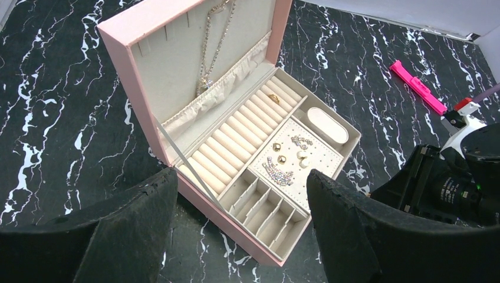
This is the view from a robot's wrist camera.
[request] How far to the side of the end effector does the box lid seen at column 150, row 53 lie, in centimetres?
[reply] left 7.0 centimetres
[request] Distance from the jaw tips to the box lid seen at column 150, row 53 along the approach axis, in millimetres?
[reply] 95 millimetres
